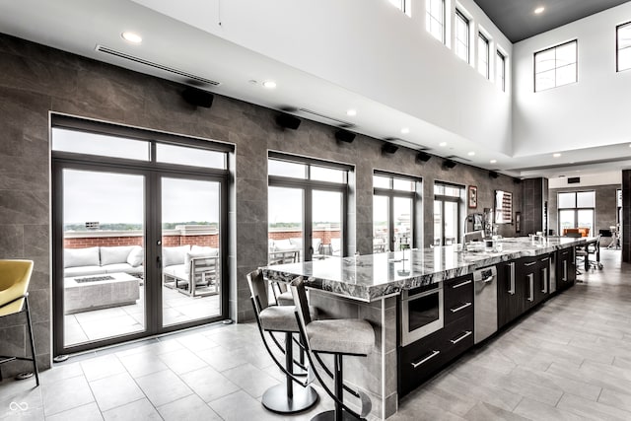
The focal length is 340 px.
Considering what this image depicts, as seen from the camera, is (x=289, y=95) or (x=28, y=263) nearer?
(x=28, y=263)

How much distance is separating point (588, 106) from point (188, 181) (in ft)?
26.7

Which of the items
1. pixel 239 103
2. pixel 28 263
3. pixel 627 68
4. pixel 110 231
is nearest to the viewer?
pixel 28 263

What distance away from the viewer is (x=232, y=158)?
15.2 feet

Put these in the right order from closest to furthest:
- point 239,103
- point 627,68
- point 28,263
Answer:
point 28,263 → point 239,103 → point 627,68

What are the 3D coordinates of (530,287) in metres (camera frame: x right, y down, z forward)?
(2.97, 1.06, 4.73)

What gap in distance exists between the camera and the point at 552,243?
588 cm

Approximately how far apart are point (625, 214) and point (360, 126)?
10.5 meters

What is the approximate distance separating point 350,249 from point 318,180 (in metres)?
1.45

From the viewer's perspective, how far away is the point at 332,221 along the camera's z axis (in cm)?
615

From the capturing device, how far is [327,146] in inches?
229

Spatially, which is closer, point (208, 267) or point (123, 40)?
point (123, 40)

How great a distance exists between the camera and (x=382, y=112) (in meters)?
5.06

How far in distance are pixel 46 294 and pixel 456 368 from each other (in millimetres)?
3771

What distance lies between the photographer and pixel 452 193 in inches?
371

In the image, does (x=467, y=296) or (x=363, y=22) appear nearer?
(x=467, y=296)

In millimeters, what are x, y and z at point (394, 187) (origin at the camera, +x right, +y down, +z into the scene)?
(1731, -495, 7488)

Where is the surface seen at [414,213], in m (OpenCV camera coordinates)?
(2.32, 0.07, 8.04)

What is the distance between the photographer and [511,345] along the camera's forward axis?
3.62 m

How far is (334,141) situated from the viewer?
5945 mm

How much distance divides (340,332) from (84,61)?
355cm

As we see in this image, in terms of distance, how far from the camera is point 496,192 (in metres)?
11.0

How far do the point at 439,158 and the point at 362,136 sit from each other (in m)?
3.05
